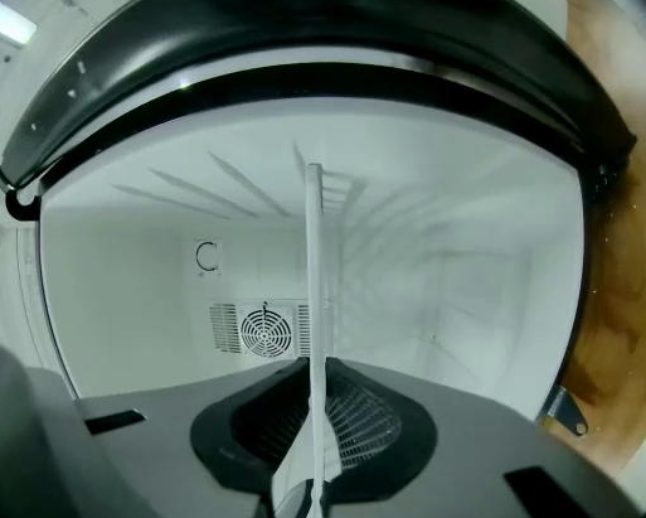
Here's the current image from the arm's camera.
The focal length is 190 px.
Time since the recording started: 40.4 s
Operator: Based on this photo, what's the distance between the point at 307,135 and the fan vent seen at 263,328, in centimeters?
Robot: 26.3 centimeters
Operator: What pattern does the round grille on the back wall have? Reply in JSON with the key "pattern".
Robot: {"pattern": "concentric rings of slots"}
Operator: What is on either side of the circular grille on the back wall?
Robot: There are panels of narrow slits on either side of the circular grille.
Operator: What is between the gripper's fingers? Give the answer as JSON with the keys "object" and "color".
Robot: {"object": "thin upright panel or rack seen edge-on", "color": "white"}
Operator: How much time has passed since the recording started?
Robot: 40.4 s
Operator: How much farther from the camera is the fan vent seen at 263,328 than the point at 203,174, in centimeters?
Robot: 16.6 centimeters
